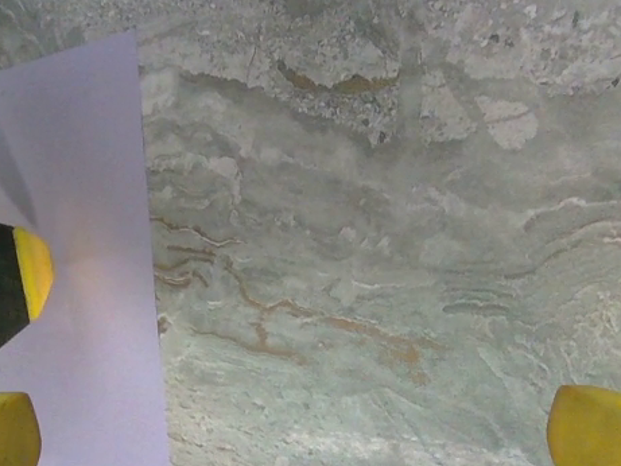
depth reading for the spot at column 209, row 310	190 mm.
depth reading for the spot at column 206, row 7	177 mm.
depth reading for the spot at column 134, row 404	213 mm.
